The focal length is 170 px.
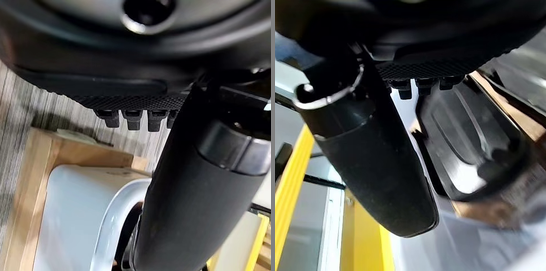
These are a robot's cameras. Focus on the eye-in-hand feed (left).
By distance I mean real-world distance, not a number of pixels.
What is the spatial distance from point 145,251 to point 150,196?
0.087ft

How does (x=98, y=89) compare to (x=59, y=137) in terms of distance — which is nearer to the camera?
(x=98, y=89)

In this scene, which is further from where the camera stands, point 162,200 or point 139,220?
point 139,220

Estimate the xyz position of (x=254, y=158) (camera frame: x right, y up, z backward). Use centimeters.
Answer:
(3.6, -0.7, -5.0)

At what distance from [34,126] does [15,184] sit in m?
0.195

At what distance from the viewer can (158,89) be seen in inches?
2.48

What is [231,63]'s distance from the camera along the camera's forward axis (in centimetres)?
4.8

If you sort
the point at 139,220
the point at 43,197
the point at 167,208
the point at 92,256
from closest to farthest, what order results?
the point at 167,208, the point at 139,220, the point at 92,256, the point at 43,197

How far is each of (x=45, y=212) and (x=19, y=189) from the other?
153 millimetres

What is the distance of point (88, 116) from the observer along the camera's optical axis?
0.696 metres

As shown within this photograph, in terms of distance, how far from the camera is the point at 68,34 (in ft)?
0.151

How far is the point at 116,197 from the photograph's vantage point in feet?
0.834

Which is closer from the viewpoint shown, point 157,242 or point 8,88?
point 157,242

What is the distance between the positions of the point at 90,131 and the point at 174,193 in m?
0.678

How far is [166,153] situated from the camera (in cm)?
6.6

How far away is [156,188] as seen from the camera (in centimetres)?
6.8

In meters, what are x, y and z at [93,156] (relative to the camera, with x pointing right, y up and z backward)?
(-0.128, -0.066, -0.531)

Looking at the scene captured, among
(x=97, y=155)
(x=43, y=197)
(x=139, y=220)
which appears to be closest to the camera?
(x=139, y=220)

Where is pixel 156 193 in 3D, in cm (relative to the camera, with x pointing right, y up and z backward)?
(0.8, -2.4, -6.8)

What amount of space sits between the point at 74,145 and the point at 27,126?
0.194 m

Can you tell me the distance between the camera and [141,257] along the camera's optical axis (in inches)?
3.13

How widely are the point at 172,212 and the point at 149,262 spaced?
3.3 centimetres

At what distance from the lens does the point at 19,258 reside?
462 mm
